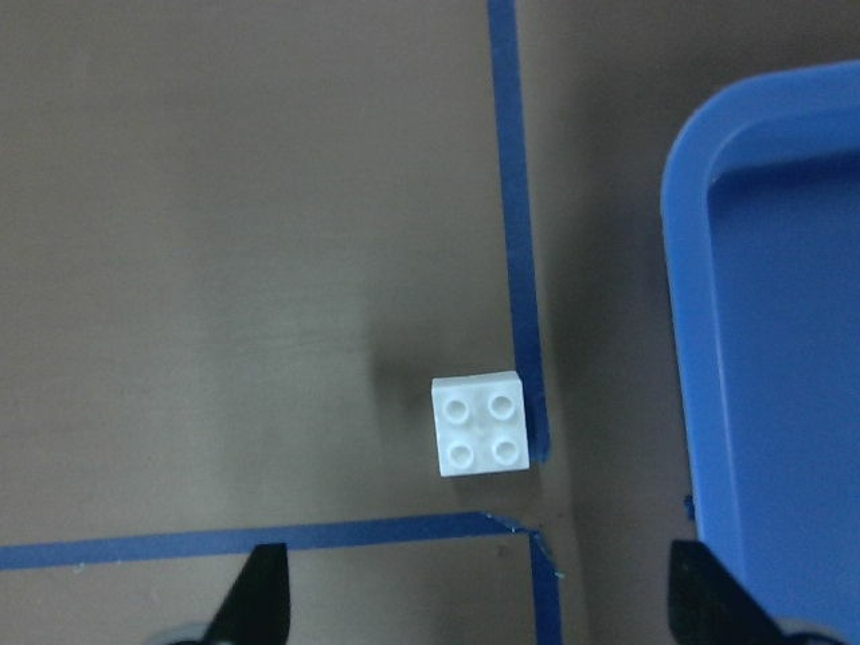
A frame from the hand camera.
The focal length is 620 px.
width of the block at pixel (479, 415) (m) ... 0.03
